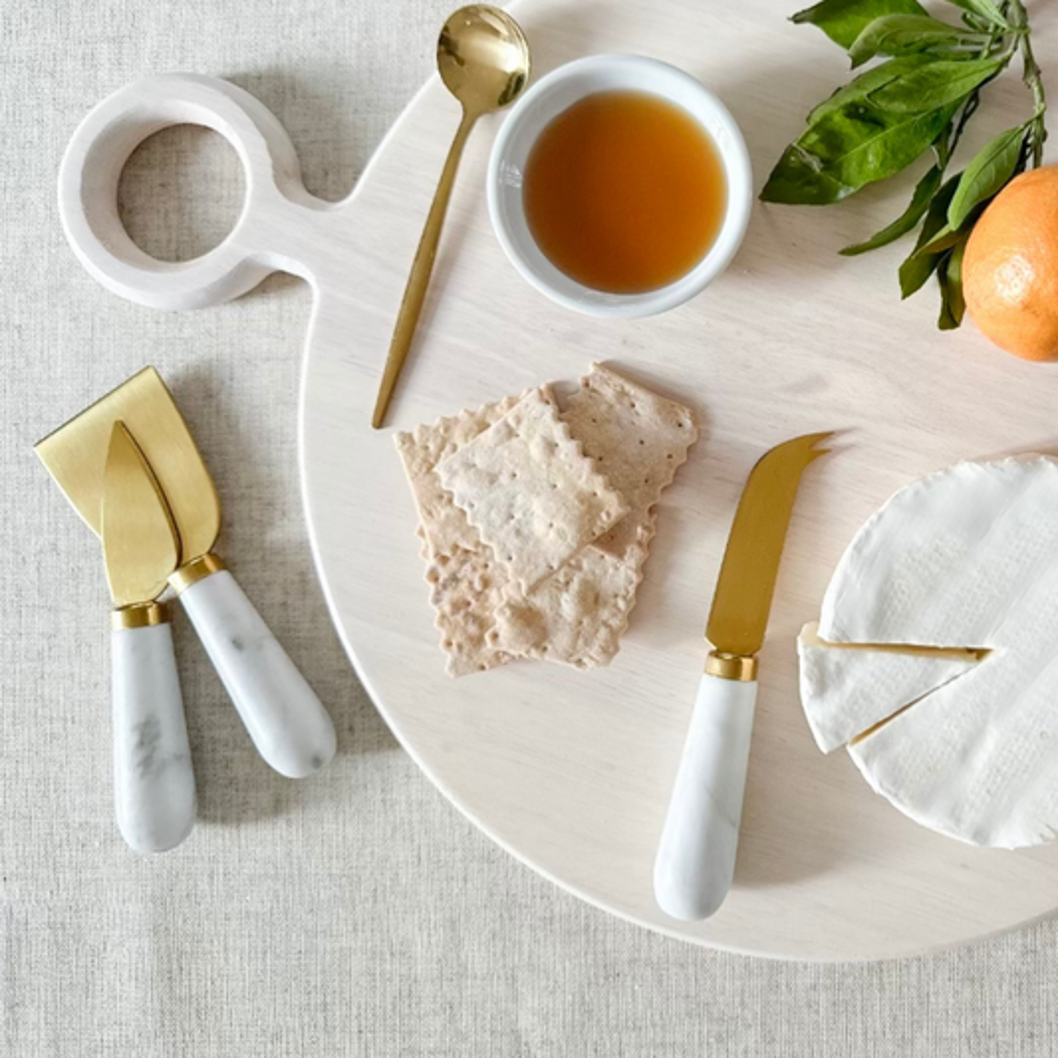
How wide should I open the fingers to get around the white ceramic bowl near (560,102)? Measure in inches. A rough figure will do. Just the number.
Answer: 3
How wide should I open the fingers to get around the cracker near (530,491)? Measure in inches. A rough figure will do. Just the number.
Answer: 2
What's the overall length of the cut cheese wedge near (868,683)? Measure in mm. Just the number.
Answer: 60
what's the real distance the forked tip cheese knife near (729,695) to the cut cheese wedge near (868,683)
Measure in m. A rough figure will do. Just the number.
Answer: 0.04
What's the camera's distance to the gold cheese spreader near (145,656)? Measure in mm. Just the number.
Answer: 560
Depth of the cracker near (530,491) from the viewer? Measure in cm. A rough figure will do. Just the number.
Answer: 54
